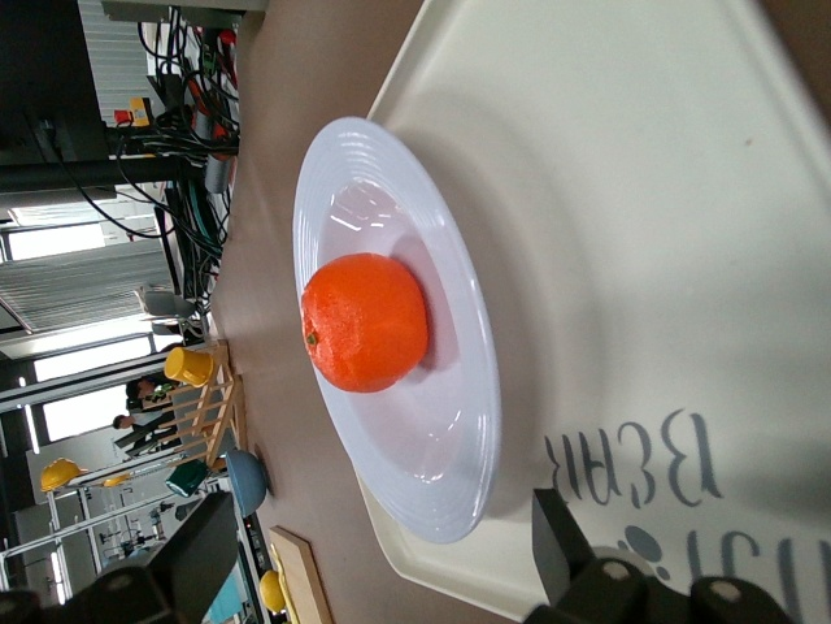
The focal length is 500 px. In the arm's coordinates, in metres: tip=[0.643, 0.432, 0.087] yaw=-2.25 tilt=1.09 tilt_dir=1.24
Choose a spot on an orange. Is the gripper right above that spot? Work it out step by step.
Orange: at (365, 324)
Spot straight below the gripper: (497, 450)
Gap right in the picture ≈ -0.090 m
Gap up in the picture ≈ 0.017 m
Picture right, in the arm's axes = (cos(yaw), sin(yaw)) = (cos(-2.25), sin(-2.25)) = (-0.628, -0.778)
Picture up, in the arm's axes = (-sin(yaw), cos(yaw)) = (0.778, -0.628)
Move = gap right × picture right + gap up × picture up = -0.090 × (-0.628, -0.778) + 0.017 × (0.778, -0.628) = (0.070, 0.059) m
Target = tip + move = (0.643, 0.432) + (0.070, 0.059) = (0.713, 0.491) m
Distance to move = √(0.070² + 0.059²) = 0.092 m
Lined up (within 0.02 m)? 0.092 ≥ 0.02, so no
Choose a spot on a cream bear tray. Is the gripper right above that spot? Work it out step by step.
Cream bear tray: at (623, 195)
Spot straight below the gripper: (497, 450)
Gap right in the picture ≈ 0.008 m
Gap up in the picture ≈ 0.090 m
Picture right, in the arm's axes = (cos(yaw), sin(yaw)) = (cos(-2.25), sin(-2.25)) = (-0.628, -0.778)
Picture up, in the arm's axes = (-sin(yaw), cos(yaw)) = (0.778, -0.628)
Move = gap right × picture right + gap up × picture up = 0.008 × (-0.628, -0.778) + 0.090 × (0.778, -0.628) = (0.065, -0.063) m
Target = tip + move = (0.643, 0.432) + (0.065, -0.063) = (0.708, 0.369) m
Distance to move = √(0.065² + (-0.063)²) = 0.091 m
Lined up (within 0.02 m)? 0.091 ≥ 0.02, so no
